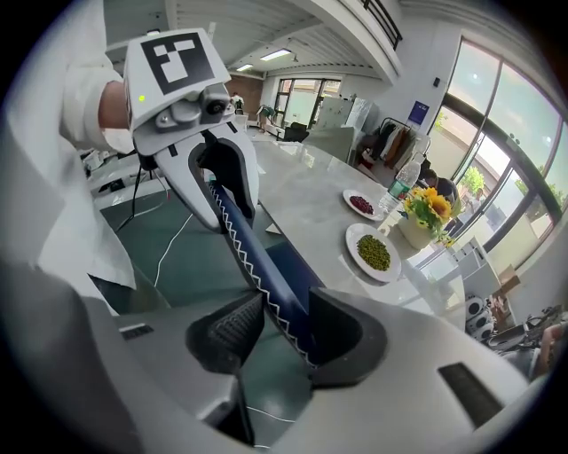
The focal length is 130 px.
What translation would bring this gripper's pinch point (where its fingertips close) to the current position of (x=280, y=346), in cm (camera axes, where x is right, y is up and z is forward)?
(-2.4, -70.2, 53.5)

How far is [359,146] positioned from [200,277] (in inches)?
137.34

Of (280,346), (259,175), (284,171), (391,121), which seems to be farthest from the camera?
(391,121)

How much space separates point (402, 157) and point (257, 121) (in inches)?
229.42

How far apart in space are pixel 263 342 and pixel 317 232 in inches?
32.17

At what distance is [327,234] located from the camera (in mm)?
281

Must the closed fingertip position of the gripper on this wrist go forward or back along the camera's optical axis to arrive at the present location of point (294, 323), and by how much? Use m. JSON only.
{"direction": "back", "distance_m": 0.024}

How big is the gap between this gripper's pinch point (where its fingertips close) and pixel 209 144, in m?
0.158

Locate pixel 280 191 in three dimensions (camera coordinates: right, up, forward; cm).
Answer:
(-1.1, 8.3, 35.8)

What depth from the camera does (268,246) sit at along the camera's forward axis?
1117 mm

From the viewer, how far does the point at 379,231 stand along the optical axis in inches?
12.10

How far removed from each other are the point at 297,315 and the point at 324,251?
0.169 m

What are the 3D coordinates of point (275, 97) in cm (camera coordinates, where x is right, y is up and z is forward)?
(-41.6, 546.5, 461.7)

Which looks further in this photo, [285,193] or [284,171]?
[284,171]

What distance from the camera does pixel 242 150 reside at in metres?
0.137

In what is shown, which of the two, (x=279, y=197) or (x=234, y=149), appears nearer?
(x=234, y=149)

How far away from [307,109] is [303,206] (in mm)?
5129

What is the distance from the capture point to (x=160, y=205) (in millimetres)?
1118

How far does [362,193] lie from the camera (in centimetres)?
45.6

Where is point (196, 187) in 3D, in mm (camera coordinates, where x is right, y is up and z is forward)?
(-81, 32, 108)

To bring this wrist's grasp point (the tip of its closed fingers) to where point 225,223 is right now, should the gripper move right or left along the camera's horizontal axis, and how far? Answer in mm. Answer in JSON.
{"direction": "left", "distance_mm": 54}

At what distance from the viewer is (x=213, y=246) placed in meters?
1.004

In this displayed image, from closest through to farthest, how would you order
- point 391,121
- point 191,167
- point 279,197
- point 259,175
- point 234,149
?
1. point 191,167
2. point 234,149
3. point 279,197
4. point 259,175
5. point 391,121

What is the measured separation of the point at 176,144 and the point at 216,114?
0.157 feet

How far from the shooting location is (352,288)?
20.3 cm

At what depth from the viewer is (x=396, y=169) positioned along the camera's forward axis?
2056 mm

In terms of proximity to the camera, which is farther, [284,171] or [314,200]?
[284,171]
